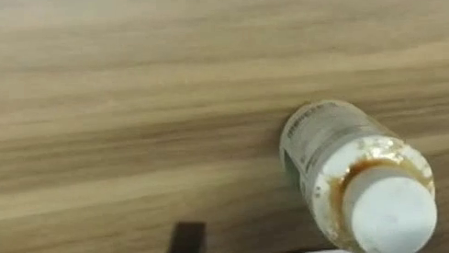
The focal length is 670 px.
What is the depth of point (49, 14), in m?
0.27
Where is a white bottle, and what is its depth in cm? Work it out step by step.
Pixel: (363, 176)
Edges: (321, 230), (392, 133)
Size in pixels = √((392 - 321)² + (230 - 133)²) = 120 px
Physical size ≈ 3.9 cm
Depth = focal length × physical size / size in pixels = 670 × 3.9 / 120 = 21.8 cm
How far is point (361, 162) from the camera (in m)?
0.22
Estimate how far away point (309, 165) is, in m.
0.23
